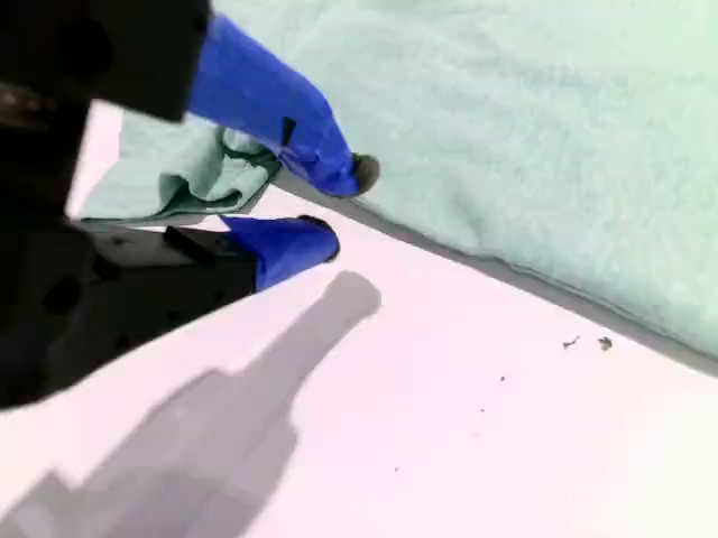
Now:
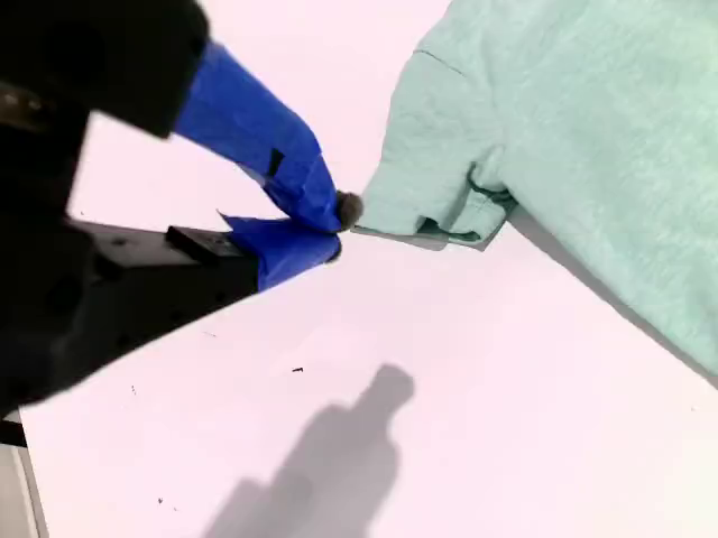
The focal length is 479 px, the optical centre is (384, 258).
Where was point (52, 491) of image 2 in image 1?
out of view
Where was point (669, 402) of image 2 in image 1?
[404, 257]
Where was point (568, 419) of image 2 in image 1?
[329, 287]
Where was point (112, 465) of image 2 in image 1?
out of view
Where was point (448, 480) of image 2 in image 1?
[216, 362]
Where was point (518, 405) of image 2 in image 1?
[290, 288]
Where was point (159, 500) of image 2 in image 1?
out of view
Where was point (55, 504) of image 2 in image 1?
out of view
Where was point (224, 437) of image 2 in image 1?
out of view
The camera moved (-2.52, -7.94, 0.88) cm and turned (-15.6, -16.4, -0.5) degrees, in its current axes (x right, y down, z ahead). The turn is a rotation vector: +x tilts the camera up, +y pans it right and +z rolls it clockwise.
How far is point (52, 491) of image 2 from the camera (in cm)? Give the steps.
Match in image 1: out of view, so can't triangulate
Depth ≈ 22.8 cm
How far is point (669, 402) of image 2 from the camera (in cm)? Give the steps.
Match in image 1: (404, 257)
Lens distortion: too large to triangulate
Depth ≈ 12.6 cm
